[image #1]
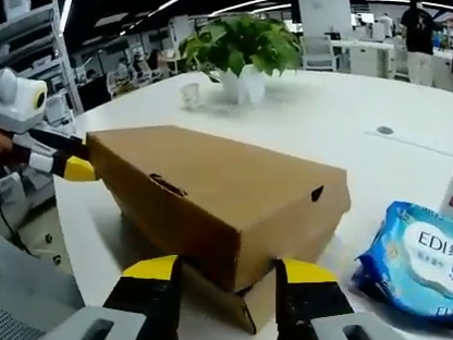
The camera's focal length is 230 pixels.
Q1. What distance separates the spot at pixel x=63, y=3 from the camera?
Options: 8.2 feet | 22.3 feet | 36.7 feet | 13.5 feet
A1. 8.2 feet

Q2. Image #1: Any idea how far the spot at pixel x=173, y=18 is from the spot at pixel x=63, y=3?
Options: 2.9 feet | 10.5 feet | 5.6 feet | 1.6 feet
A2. 10.5 feet

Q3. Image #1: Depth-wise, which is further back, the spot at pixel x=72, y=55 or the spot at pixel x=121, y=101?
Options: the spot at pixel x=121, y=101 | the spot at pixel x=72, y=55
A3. the spot at pixel x=72, y=55

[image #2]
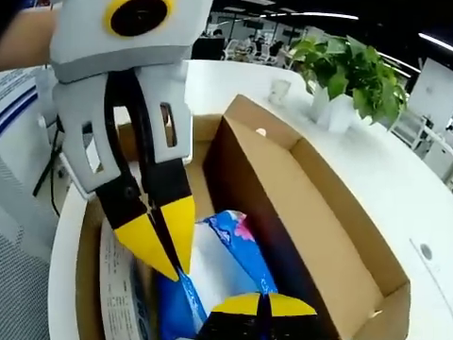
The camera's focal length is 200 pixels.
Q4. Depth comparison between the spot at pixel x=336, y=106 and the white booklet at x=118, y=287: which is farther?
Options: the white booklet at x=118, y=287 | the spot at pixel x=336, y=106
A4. the spot at pixel x=336, y=106

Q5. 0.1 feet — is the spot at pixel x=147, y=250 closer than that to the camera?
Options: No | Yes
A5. No

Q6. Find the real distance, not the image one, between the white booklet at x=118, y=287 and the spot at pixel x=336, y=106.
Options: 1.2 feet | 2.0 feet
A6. 2.0 feet

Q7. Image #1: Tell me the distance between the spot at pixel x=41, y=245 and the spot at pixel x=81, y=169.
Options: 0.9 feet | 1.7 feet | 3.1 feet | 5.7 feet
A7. 5.7 feet

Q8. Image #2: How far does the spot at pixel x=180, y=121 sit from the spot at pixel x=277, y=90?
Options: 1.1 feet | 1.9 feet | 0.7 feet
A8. 1.9 feet

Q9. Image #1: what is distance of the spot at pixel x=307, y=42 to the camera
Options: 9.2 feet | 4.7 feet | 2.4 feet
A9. 9.2 feet

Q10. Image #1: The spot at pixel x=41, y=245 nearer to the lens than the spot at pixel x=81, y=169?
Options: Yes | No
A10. No

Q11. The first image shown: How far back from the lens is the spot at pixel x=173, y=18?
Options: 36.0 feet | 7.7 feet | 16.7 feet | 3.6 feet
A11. 16.7 feet

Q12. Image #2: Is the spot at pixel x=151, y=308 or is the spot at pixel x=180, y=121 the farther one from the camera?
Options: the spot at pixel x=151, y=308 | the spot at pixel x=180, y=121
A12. the spot at pixel x=151, y=308

